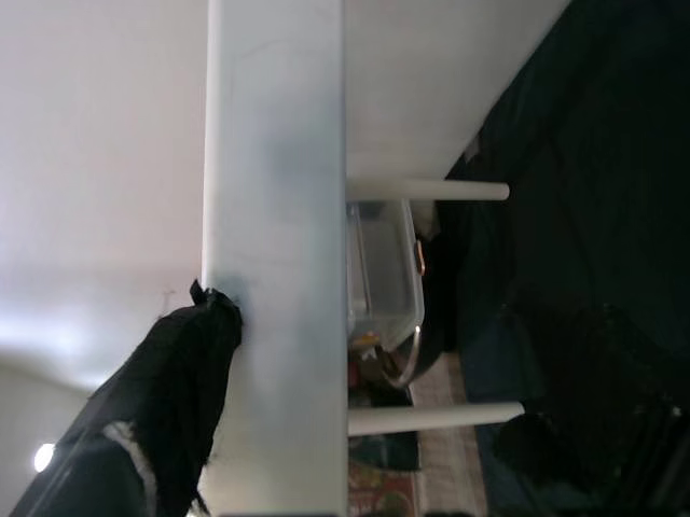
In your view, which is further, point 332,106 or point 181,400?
point 332,106

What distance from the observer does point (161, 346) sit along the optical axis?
0.233 ft

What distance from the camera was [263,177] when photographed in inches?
3.97

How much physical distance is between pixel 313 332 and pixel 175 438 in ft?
0.137

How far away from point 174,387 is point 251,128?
0.199 feet

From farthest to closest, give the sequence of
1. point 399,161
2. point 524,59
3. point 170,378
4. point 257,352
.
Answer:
point 399,161 → point 524,59 → point 257,352 → point 170,378

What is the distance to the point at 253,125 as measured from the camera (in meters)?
0.101

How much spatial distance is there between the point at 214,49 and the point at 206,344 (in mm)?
68

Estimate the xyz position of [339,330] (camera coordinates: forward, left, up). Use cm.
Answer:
(10.3, 0.3, -1.6)

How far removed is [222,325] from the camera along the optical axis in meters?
0.083

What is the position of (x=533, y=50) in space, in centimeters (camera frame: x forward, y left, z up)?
(58.4, -24.2, 27.9)

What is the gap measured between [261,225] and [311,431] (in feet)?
0.155

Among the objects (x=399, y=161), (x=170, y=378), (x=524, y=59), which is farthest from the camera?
(x=399, y=161)

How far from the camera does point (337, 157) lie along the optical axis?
0.105 metres

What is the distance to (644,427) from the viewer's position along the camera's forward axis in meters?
0.064

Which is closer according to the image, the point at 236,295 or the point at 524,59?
the point at 236,295

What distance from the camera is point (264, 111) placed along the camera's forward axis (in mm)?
102

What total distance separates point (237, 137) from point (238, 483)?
0.075 meters

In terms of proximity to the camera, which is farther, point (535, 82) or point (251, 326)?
point (535, 82)

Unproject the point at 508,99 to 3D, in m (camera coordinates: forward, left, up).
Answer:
(0.667, -0.239, 0.243)

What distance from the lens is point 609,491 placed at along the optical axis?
70 millimetres

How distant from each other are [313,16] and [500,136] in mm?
714

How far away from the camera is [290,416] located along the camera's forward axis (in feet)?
0.318
